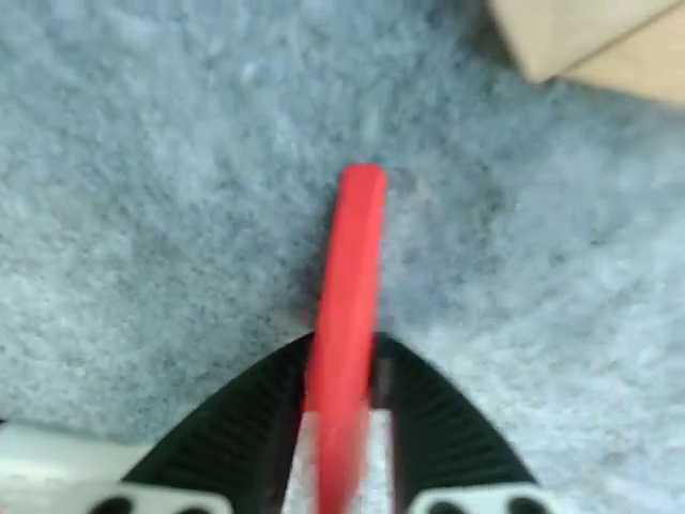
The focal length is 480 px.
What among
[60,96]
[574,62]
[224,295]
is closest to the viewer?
[574,62]

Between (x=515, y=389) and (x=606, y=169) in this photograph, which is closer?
(x=606, y=169)

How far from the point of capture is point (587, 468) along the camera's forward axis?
136 millimetres

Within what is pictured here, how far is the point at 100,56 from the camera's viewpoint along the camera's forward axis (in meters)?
0.093

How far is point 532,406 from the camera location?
126 millimetres

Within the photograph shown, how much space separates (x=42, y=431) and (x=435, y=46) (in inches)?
5.95

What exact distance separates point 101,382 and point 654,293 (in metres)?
0.144

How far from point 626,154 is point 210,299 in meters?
0.096

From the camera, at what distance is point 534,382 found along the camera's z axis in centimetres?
12.2

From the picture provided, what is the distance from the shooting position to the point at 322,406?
0.322 feet

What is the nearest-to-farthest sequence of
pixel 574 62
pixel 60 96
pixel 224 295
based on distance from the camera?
1. pixel 574 62
2. pixel 60 96
3. pixel 224 295

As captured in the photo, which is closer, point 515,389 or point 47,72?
point 47,72

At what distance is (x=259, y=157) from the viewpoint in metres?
0.100

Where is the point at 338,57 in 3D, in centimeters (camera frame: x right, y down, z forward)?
(-0.3, -3.7, 8.9)

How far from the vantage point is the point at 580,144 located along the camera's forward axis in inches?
3.63

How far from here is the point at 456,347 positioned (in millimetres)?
119

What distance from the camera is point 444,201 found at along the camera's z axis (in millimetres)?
101

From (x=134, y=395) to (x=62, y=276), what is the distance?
0.132 ft

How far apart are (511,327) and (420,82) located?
2.37 inches

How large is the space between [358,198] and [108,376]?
9.2 centimetres

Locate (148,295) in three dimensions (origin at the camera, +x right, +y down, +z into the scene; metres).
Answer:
(-0.051, 0.009, 0.120)

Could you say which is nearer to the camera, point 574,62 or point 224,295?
point 574,62

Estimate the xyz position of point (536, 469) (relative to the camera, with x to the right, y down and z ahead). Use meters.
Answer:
(0.052, 0.060, 0.138)
